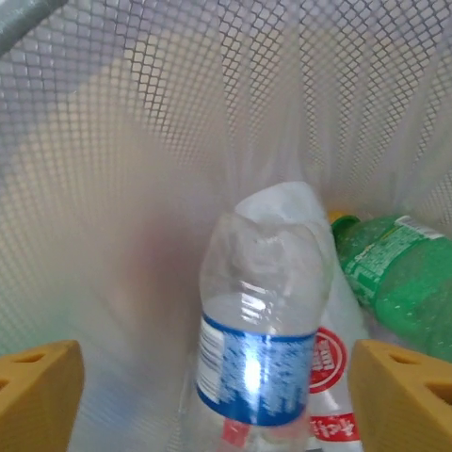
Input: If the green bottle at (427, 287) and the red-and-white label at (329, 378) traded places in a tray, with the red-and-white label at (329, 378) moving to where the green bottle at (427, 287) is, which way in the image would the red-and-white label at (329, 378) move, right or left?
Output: Right
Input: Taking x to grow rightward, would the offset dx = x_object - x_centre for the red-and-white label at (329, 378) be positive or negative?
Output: Positive
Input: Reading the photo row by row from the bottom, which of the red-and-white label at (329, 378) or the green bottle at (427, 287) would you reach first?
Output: The red-and-white label
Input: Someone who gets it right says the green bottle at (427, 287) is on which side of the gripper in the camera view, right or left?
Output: Right
